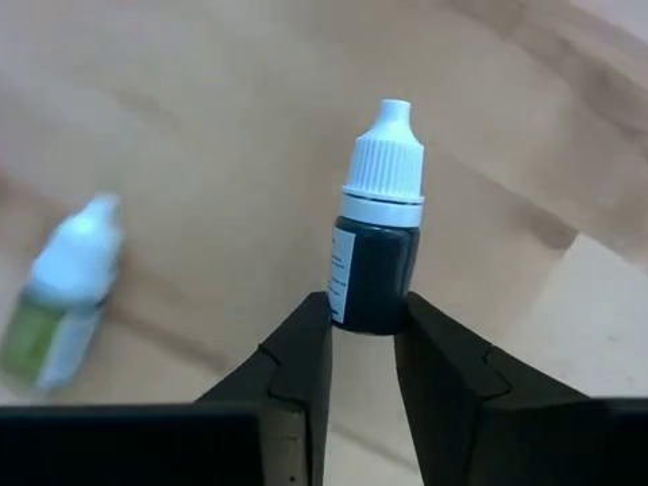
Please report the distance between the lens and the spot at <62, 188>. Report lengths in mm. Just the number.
117

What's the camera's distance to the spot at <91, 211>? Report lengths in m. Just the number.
0.108

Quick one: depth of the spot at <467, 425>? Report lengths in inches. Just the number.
2.5

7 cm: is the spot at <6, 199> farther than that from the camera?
Yep

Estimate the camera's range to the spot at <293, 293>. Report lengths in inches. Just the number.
4.9

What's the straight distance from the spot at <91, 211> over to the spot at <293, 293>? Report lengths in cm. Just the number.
5.6

